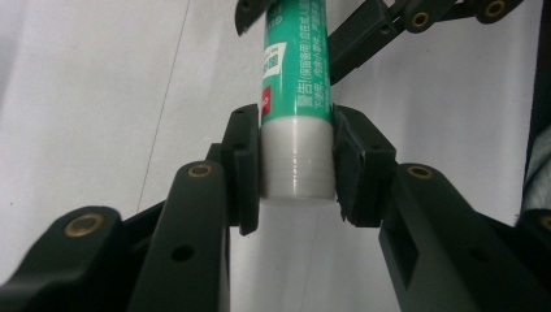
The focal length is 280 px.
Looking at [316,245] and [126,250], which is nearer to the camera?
[126,250]

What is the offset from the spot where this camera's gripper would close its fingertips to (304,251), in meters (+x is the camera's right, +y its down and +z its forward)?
(0.010, 0.054, 0.038)

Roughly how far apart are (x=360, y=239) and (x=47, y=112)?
0.580 feet

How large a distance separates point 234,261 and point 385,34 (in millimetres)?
123

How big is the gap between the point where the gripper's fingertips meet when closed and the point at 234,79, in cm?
6.4

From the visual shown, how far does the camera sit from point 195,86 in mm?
151

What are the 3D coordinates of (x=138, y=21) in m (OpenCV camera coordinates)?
(-0.075, -0.074, 0.153)

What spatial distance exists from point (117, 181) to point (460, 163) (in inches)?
7.24

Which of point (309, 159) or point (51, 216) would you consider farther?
point (51, 216)

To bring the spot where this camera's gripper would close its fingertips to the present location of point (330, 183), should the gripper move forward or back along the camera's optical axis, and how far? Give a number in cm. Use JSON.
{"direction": "back", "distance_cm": 2.5}

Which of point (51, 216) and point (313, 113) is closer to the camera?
point (313, 113)

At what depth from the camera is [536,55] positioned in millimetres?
163

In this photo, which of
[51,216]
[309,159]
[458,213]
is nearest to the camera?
[458,213]

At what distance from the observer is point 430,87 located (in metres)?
0.158

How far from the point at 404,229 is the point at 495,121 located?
0.131 metres

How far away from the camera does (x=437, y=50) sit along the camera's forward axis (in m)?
0.161

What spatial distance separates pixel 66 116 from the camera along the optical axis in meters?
0.146

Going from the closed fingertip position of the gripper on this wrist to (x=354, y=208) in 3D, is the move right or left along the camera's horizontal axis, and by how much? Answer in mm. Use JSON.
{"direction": "right", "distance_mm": 17}

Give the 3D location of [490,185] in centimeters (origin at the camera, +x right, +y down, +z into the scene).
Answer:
(11.8, 1.6, 15.4)

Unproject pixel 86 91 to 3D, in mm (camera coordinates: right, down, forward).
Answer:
(-100, -34, 148)

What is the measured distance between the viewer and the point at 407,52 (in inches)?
6.28

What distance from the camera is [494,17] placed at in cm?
9.6

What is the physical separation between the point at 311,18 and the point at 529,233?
80 millimetres

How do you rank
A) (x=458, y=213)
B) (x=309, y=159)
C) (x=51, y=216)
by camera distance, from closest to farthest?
(x=458, y=213), (x=309, y=159), (x=51, y=216)

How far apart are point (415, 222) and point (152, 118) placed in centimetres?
13.4

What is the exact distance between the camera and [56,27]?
0.150 m

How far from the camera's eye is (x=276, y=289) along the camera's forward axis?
14.3 cm
